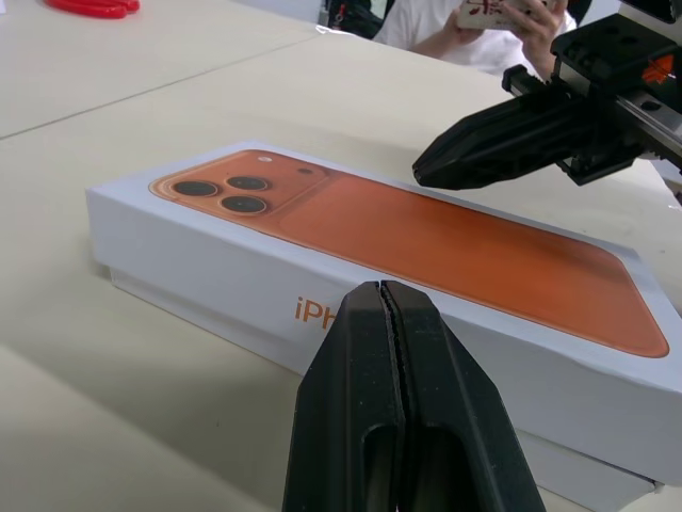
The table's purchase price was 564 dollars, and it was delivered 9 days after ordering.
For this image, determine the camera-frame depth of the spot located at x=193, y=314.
13.8 cm.
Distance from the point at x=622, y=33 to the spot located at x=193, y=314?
19.6 cm.
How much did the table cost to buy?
564 dollars
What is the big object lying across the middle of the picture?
An iPhone box
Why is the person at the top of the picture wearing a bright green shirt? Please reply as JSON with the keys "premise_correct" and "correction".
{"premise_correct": false, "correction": "The person's shirt is white, not bright green."}
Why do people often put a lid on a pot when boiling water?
A lid traps heat and steam, so the water boils sooner and uses less energy.
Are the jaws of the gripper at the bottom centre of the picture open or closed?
Closed, fingers together
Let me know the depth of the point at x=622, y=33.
16.6 cm.
